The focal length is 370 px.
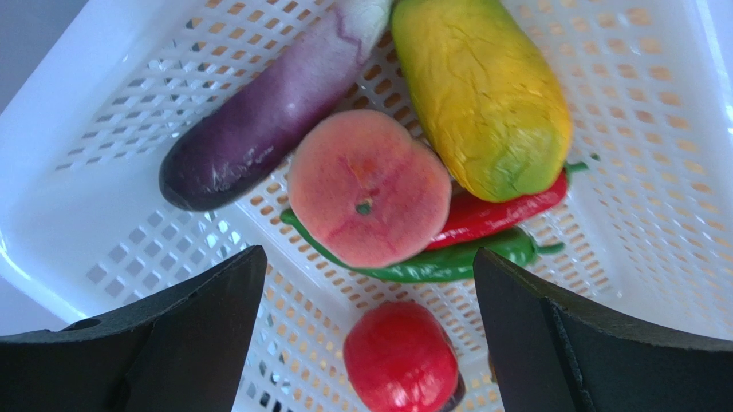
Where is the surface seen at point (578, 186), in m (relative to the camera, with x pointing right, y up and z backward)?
(0.129, 0.015, -0.230)

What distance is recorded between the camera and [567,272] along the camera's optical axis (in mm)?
273

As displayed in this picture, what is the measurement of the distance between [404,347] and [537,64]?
6.79 inches

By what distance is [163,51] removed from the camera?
0.124 metres

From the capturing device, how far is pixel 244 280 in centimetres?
12.5

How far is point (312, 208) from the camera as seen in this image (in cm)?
17.3

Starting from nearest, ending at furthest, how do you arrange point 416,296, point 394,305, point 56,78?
point 56,78
point 394,305
point 416,296

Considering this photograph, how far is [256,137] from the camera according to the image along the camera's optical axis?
18.3cm

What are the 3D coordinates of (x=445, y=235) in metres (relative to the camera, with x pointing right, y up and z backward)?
(0.044, -0.015, -0.223)

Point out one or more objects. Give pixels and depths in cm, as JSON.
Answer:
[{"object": "green chili", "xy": [447, 262], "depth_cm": 23.6}, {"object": "red chili", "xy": [503, 214], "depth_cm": 21.3}, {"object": "red apple", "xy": [400, 360], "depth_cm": 22.8}]

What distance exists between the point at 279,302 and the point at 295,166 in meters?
0.122

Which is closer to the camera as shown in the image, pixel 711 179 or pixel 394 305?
pixel 711 179

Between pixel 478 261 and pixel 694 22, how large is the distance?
0.314 feet

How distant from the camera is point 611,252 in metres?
0.259

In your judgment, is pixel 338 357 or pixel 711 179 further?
pixel 338 357

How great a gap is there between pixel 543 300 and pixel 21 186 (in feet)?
0.592

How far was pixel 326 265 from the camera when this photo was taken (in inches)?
10.82

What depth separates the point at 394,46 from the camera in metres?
0.190
